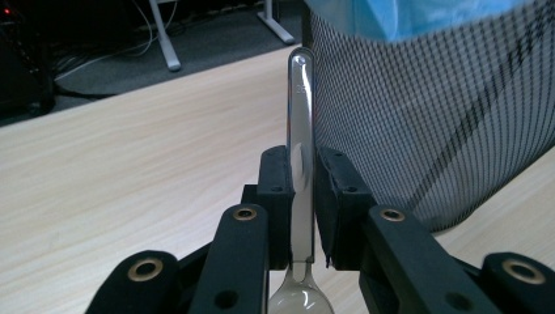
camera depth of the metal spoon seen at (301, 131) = 9.6 centimeters
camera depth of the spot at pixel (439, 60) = 13.5 centimeters
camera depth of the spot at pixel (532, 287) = 5.3 centimeters
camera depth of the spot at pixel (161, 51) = 181.2 centimeters
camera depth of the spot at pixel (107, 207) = 29.7 centimeters
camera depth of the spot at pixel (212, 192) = 31.0 centimeters
